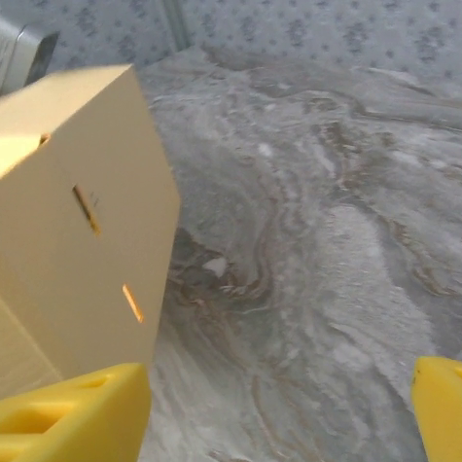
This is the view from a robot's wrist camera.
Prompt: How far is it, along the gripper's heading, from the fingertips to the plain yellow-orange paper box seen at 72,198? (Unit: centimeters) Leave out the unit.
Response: 5.8

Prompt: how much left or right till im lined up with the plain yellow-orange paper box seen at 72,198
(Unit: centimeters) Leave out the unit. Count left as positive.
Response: +7.3

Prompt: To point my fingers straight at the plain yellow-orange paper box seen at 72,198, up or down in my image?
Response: up

